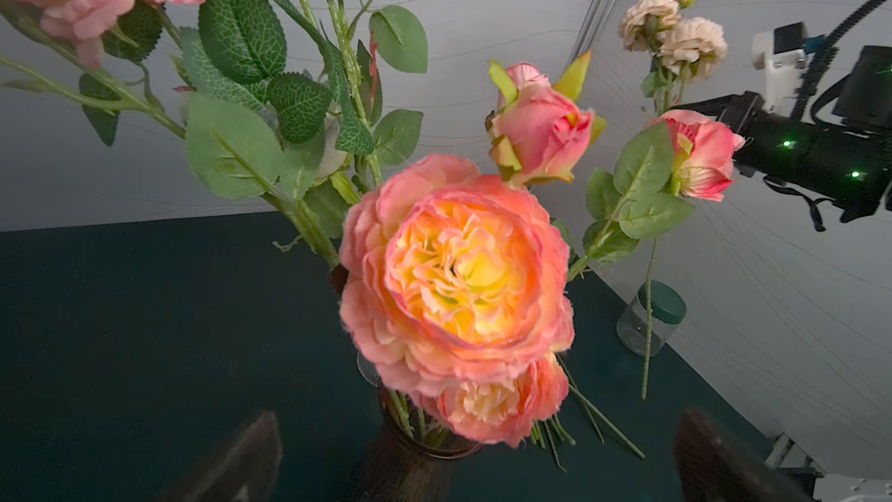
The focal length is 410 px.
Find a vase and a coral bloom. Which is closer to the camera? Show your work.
Vase: pixel (399, 484), depth ≈ 32.7 cm
Coral bloom: pixel (455, 307), depth ≈ 12.5 cm
Comparison: 12.5 < 32.7
Closer to the camera: coral bloom
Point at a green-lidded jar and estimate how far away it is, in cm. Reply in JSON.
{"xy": [669, 307], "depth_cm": 70.7}
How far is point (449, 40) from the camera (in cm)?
75.3
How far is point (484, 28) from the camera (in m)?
0.783
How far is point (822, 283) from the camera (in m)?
0.654
